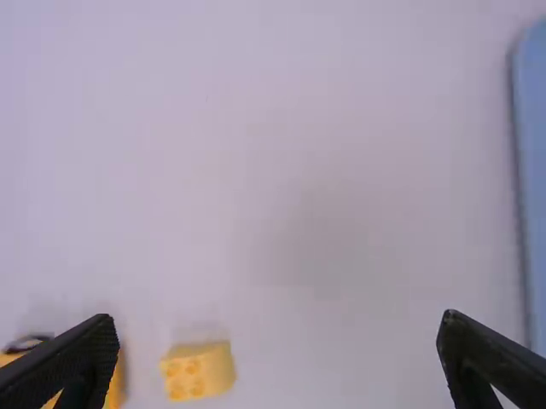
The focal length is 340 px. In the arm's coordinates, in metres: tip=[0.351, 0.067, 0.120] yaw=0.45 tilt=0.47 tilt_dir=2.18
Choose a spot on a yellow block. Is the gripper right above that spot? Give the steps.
Yellow block: pixel (198, 371)
Where the gripper would land: (294, 256)
Error right in the picture ≈ -0.070 m
Error up in the picture ≈ -0.081 m
Picture right, in the arm's axes = (cos(yaw), sin(yaw)) = (cos(0.45), sin(0.45)) = (0.900, 0.435)
Picture up, in the arm's axes = (-sin(yaw), cos(yaw)) = (-0.435, 0.900)
Move = error right * picture right + error up * picture up = -0.070 * (0.900, 0.435) + (-0.081) * (-0.435, 0.900) = (-0.028, -0.103) m
Goal = tip + move = (0.351, 0.067) + (-0.028, -0.103) = (0.323, -0.036) m
Distance to move = sqrt((-0.028)^2 + (-0.103)^2) = 0.107 m
Lined up (within 0.02 m)? 0.107 >= 0.02, so no
